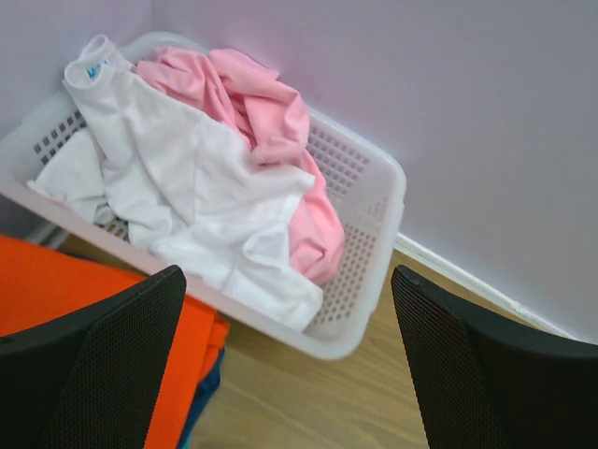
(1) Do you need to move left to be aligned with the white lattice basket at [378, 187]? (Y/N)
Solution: N
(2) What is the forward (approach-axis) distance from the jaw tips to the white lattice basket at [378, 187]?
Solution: About 0.244 m, forward only.
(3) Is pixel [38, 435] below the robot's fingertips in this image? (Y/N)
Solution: Y.
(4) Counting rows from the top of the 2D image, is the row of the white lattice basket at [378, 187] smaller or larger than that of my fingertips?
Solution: The row number is smaller for the white lattice basket at [378, 187].
